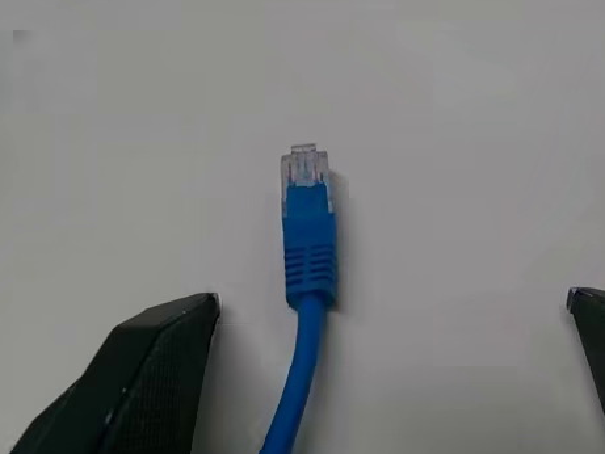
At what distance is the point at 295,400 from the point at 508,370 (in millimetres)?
41

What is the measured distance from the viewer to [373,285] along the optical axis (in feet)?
0.36

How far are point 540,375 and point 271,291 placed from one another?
0.06 metres

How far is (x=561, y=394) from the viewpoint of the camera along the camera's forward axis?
0.09m

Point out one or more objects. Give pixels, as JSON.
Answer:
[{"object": "blue ethernet cable", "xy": [303, 339]}]

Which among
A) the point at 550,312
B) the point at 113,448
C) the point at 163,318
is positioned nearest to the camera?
the point at 113,448

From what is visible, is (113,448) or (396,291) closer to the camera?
(113,448)

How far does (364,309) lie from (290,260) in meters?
0.02

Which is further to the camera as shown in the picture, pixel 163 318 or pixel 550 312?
pixel 550 312

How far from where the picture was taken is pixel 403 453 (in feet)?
0.29

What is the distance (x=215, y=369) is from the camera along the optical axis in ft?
0.33

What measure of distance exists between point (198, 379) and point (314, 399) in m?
0.02

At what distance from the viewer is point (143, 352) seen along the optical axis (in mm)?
70

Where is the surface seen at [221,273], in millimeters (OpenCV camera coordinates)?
(-17, 10, 113)

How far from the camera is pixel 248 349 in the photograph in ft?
0.33

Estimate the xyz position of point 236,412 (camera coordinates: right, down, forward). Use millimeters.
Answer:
(-12, 34, 94)

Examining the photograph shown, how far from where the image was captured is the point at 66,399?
0.07 metres

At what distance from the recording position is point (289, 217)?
11.2cm
